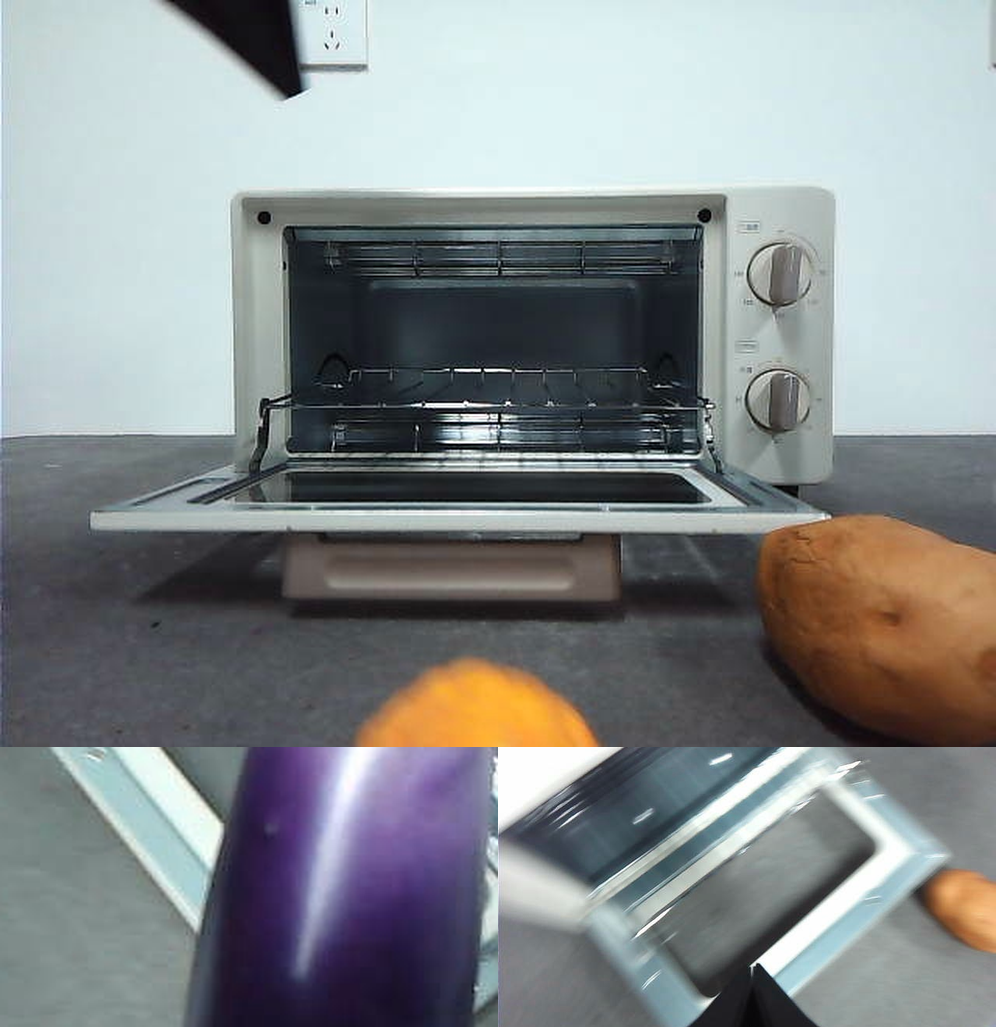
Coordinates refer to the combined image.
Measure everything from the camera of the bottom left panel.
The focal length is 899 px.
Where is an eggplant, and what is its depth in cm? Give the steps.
Pixel: (346, 967)
Opposite edges: (212, 874), (481, 895)
Size in the image = √((481 − 212)² + (895 − 874)²) = 270 px
Real size ≈ 3.0 cm
Distance from the camera = focal length × real size / size in the image = 899 × 3.0 / 270 = 10.0 cm
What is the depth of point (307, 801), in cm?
9.3
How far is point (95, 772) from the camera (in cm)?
43.8
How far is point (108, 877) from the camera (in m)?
0.45
